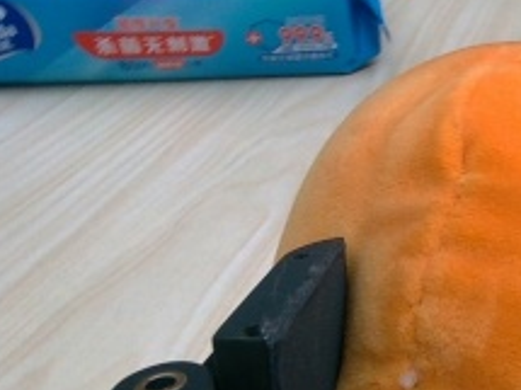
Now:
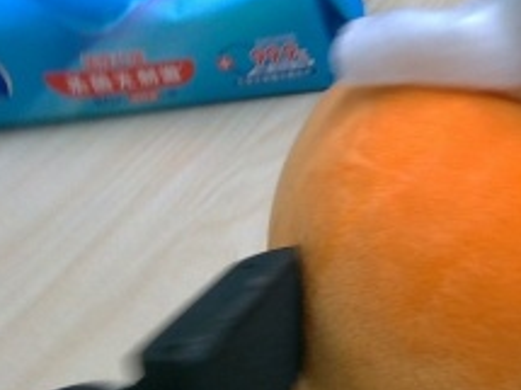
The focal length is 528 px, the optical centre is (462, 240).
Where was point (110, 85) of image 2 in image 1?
[138, 49]
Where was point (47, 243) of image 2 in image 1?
[72, 192]
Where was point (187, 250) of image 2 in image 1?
[218, 206]
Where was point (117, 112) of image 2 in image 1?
[137, 79]
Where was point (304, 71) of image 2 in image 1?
[326, 54]
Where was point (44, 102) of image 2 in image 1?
[69, 59]
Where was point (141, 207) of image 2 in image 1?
[168, 165]
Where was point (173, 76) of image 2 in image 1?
[202, 46]
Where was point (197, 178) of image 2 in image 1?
[223, 143]
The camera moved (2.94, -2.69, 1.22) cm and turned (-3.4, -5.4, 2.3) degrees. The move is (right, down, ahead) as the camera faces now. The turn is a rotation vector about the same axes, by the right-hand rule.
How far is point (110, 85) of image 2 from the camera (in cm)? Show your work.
Same point in image 1: (138, 49)
Lens distortion: small
Without the rotation = (138, 49) rotated by (3.4, 5.4, -2.3) degrees = (189, 36)
Parallax in x = 189 - 110 = 79 px
Pixels from centre = 189 - 462 = -273 px
Depth = (focal length * move right - pixels from centre * move ahead) / parallax = (528 * 2.94 - (-273) * 1.22) / 79 = (1552.32 - (-333.06)) / 79 = 1885.38 / 79 = 23.9 cm
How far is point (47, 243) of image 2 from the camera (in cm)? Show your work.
Same point in image 1: (72, 192)
Lens distortion: too large to triangulate
Depth by eye: about 20.7 cm
